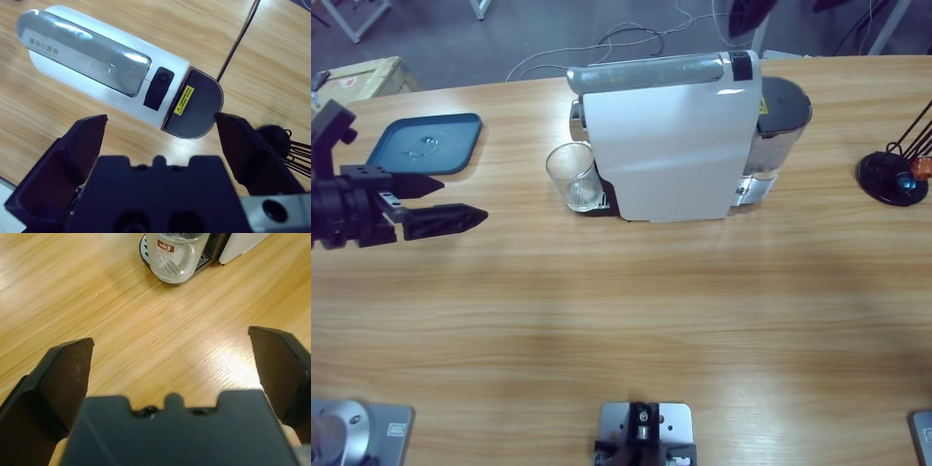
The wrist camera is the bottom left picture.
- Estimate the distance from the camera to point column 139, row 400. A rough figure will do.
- 265 mm
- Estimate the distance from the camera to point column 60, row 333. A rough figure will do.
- 279 mm
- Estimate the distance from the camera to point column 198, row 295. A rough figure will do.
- 295 mm
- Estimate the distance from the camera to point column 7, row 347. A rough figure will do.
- 273 mm
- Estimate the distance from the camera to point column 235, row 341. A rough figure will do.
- 283 mm
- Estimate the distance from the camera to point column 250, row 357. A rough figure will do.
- 279 mm
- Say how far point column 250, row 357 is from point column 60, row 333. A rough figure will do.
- 266 mm
